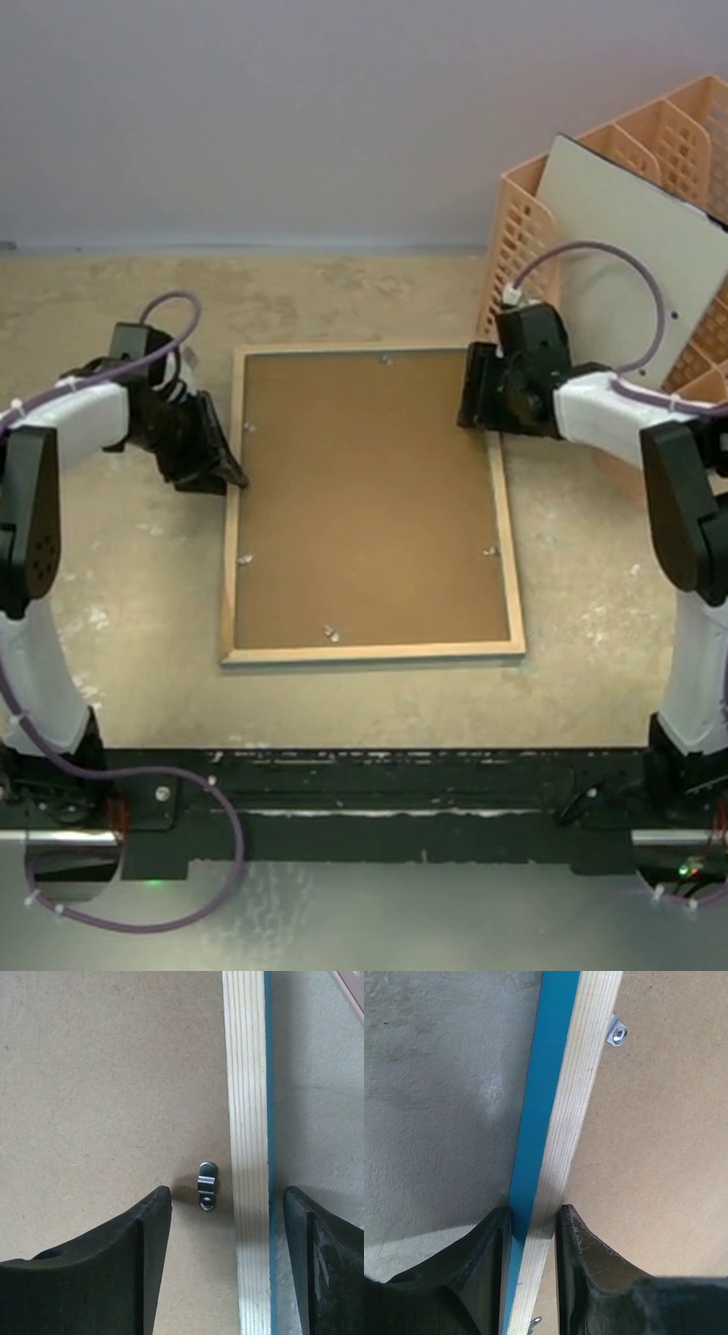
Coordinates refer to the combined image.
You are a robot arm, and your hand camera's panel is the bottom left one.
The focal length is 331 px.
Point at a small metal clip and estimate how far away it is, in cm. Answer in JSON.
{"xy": [206, 1185], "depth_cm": 15.5}
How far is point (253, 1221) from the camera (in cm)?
14.1
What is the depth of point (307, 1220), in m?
0.105
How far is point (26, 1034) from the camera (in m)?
0.161
